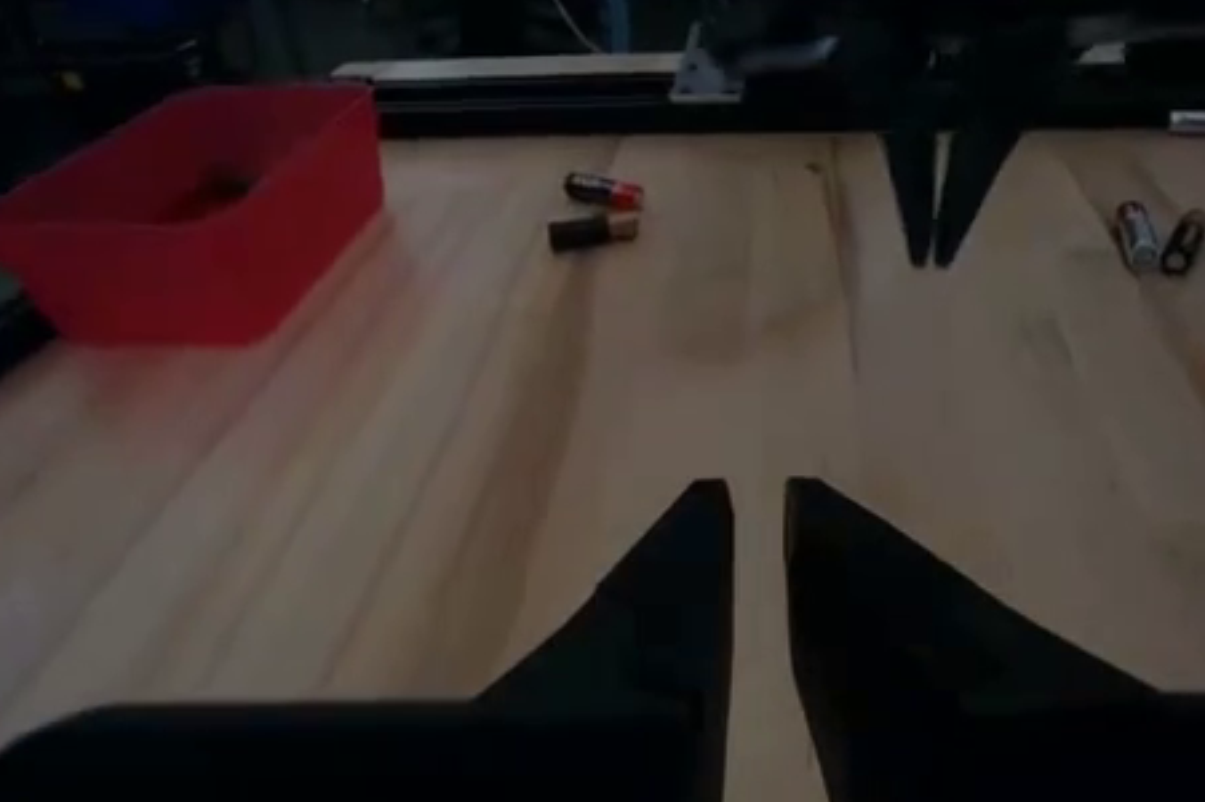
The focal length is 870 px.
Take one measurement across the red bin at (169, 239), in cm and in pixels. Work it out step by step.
Physical size ≈ 19.0 cm
Edge pixels: (47, 315), (376, 126)
Size in pixels = √((376 - 47)² + (315 - 126)²) = 379 px
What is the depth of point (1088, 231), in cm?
45.3
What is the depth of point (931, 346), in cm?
37.7
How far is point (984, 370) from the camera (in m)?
0.361
